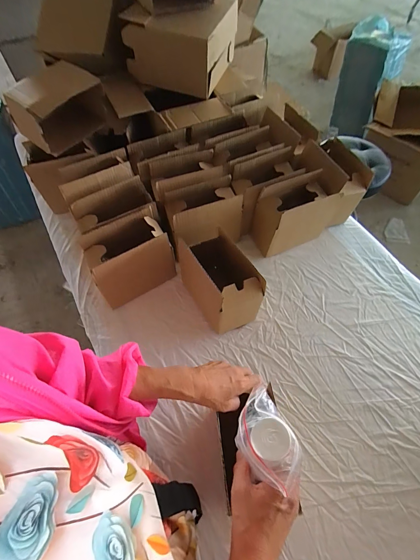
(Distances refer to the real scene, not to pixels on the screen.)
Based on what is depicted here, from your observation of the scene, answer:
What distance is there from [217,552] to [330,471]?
0.779ft

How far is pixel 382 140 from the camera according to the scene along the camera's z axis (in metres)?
1.721

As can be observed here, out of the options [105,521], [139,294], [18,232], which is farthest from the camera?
[18,232]

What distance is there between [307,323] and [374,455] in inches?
11.17

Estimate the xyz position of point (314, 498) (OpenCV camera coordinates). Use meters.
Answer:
(0.185, 0.389, 0.486)

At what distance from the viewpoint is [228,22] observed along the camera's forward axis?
803 millimetres

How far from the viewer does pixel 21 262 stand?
5.482 ft

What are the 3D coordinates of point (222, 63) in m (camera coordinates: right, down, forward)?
(0.035, -0.593, 0.840)

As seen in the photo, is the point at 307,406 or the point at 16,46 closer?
the point at 307,406

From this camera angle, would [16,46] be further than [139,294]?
Yes

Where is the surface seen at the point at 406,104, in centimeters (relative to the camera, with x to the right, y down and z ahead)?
(111.4, -98.4, 168.5)

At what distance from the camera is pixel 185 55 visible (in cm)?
75.1

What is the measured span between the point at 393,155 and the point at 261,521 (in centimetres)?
202.0

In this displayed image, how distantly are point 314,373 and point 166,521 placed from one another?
415 mm

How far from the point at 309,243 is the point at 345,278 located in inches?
5.44

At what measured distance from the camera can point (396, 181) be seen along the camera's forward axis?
179.6cm

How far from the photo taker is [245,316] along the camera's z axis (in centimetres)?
62.9

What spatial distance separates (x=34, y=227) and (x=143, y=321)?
145.4 centimetres

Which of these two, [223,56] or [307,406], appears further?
[223,56]

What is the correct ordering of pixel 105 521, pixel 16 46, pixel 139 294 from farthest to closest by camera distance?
1. pixel 16 46
2. pixel 139 294
3. pixel 105 521

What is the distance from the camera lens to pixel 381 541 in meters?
0.450

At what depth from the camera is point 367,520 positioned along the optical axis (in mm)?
467

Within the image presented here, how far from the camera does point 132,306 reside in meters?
0.699
